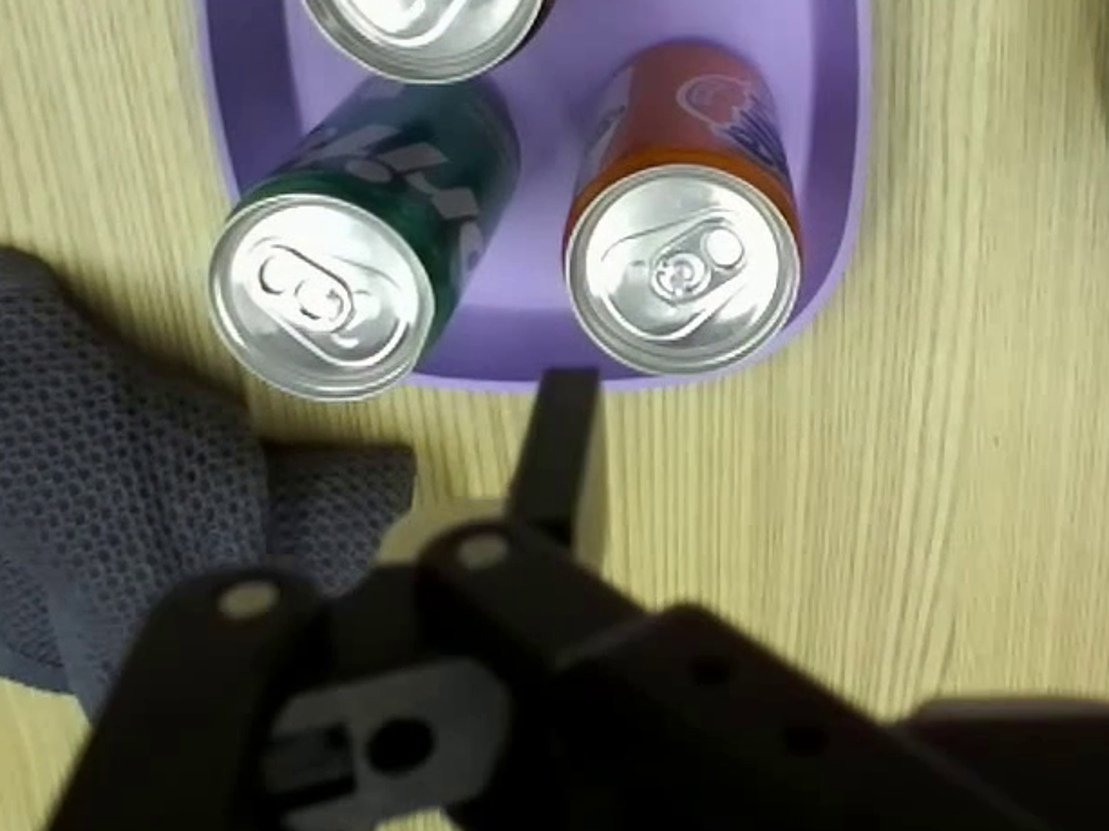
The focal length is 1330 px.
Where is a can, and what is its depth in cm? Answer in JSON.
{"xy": [679, 230], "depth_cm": 29.5}
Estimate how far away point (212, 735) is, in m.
0.093
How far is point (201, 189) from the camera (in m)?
0.408
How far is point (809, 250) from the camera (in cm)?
40.2
